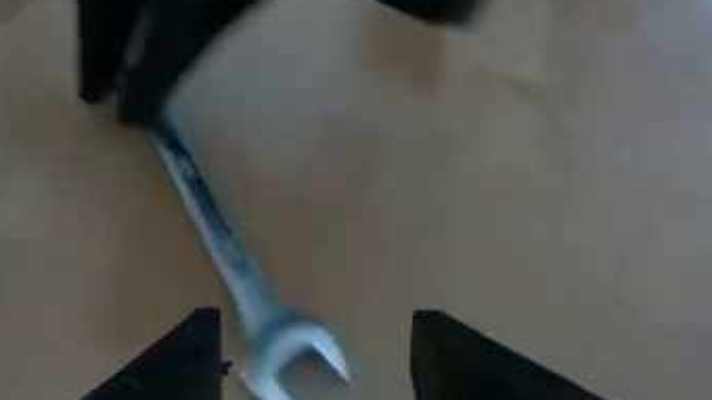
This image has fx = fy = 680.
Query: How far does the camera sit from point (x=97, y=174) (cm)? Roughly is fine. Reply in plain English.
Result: The distance between the camera and point (x=97, y=174) comes out to 22 cm.
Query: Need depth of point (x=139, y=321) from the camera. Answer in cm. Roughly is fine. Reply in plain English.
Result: Point (x=139, y=321) is at a depth of 19 cm.
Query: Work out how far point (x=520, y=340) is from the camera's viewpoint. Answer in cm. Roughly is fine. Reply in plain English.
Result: The estimated depth of point (x=520, y=340) from the camera is 21 cm.
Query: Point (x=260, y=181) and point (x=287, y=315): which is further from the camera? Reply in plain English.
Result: Between point (x=260, y=181) and point (x=287, y=315), the one lying at greater depth is point (x=260, y=181).
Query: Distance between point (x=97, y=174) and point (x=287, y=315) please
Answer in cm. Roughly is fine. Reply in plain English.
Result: Measured point to point, point (x=97, y=174) and point (x=287, y=315) are 8 cm apart.
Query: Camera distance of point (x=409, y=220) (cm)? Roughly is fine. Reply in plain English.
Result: Point (x=409, y=220) appears at a camera distance of 23 cm.
